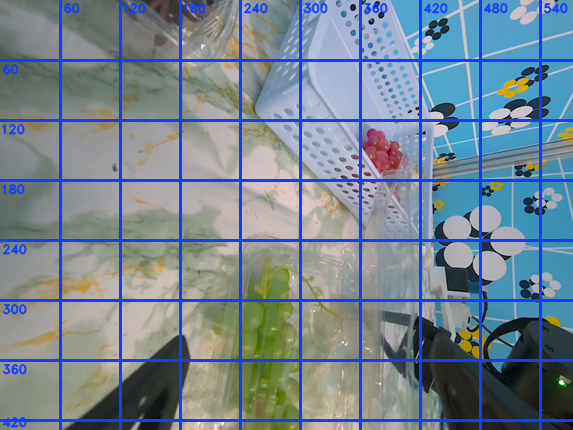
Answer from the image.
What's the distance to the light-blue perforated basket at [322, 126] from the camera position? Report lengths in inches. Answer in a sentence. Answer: That's 9.0 inches.
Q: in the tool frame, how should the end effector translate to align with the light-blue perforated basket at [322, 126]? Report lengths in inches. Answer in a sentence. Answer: Move 0.7 inches to the right and 1.9 inches up.
